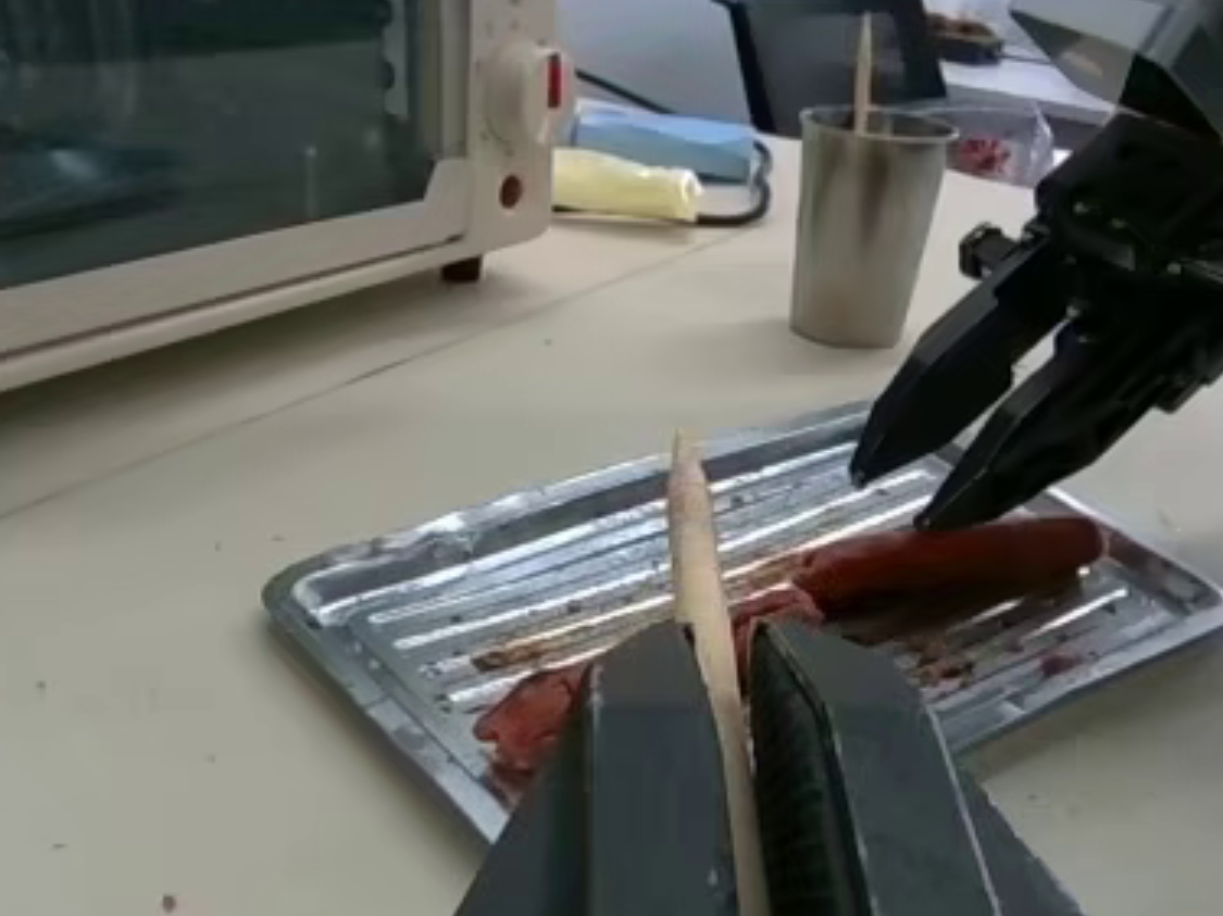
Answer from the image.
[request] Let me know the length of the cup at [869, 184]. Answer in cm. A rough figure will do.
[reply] 10
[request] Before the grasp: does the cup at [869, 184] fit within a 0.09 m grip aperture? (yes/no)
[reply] yes
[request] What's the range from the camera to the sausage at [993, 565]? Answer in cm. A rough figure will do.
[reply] 33
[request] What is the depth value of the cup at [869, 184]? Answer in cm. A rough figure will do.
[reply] 50
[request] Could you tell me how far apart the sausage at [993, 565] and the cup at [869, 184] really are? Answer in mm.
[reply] 226
